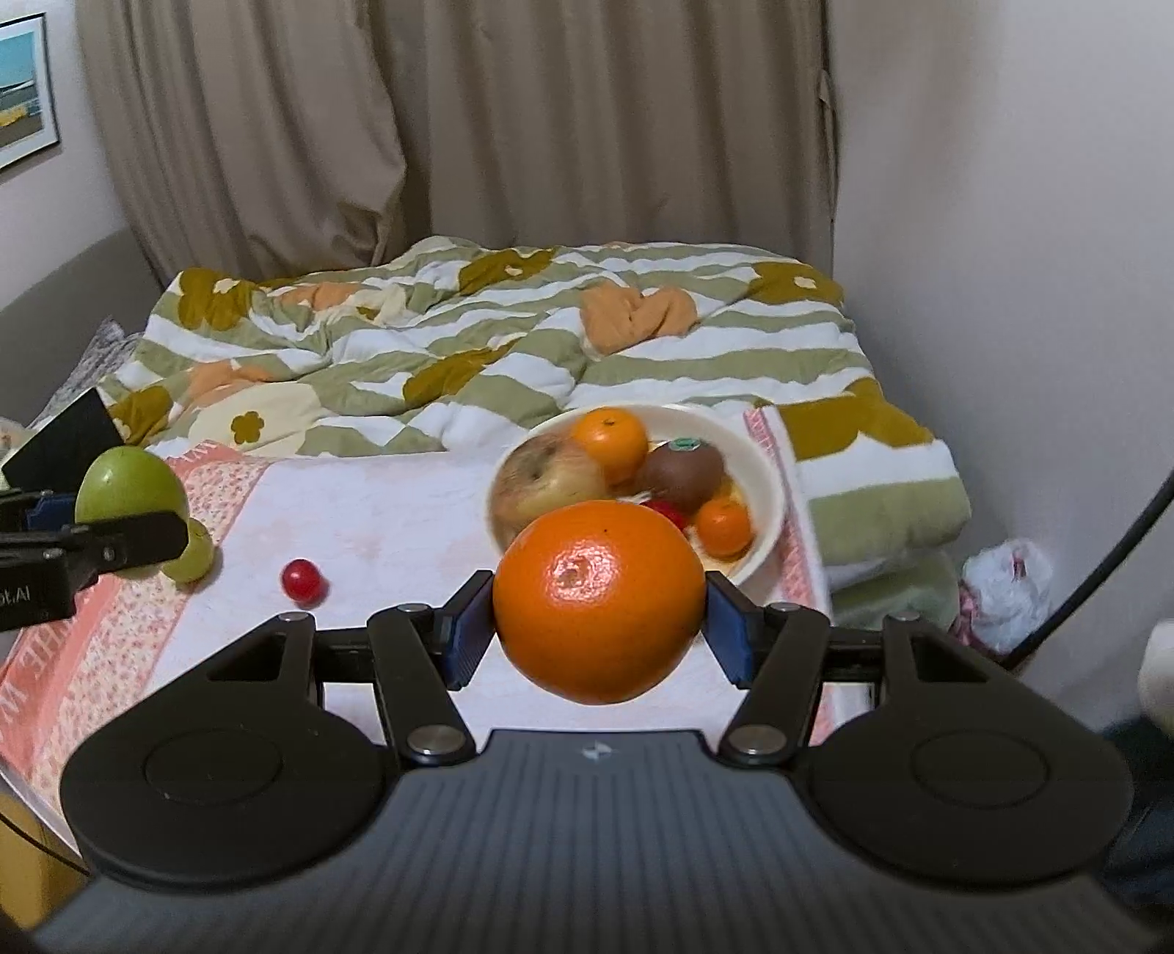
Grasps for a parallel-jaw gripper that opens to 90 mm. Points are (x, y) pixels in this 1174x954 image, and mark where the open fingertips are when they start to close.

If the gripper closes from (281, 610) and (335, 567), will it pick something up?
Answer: Yes

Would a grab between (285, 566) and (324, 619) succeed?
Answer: Yes

